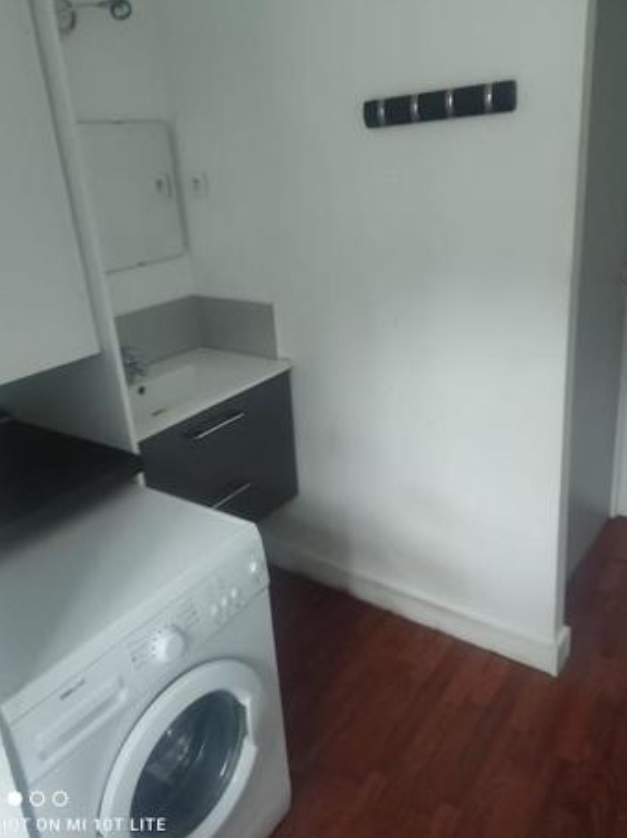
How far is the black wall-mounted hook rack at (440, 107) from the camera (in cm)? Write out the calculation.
Edge pixels: (362, 114), (516, 95)
True size ~ 38.3 cm
Size in the image = sqrt((516 - 362)**2 + (114 - 95)**2) = 155 px
Focal length ~ 690 px
Depth = focal length * true size / size in the image = 690 * 38.3 / 155 = 170.5 cm
